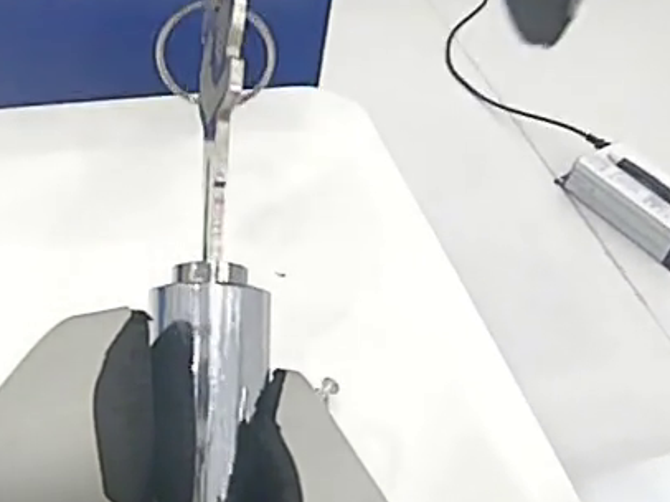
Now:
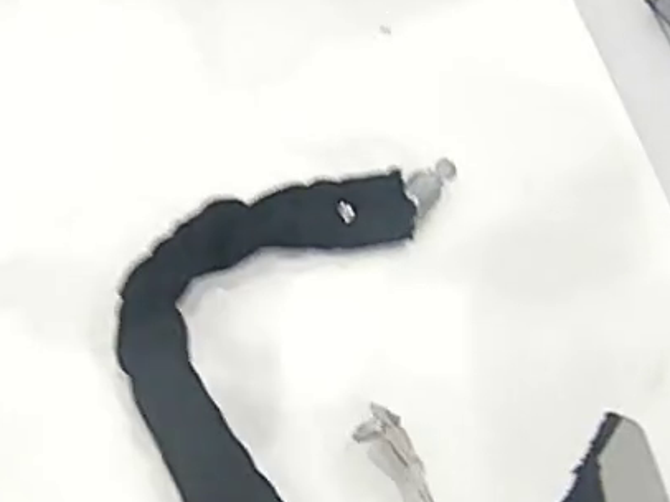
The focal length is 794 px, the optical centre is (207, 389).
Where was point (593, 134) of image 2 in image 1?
[457, 344]
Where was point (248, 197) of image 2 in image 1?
hidden
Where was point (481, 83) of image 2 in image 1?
[362, 310]
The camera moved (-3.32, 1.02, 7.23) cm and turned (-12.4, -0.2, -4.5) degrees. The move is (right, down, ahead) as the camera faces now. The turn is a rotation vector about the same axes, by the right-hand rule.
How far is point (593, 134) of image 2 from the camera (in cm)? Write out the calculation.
In image 1: (457, 344)
Lens distortion: too large to triangulate
Depth by eye ≈ 38.5 cm
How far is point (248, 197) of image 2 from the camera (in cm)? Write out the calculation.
In image 1: hidden, so can't triangulate
Depth by eye ≈ 35.1 cm
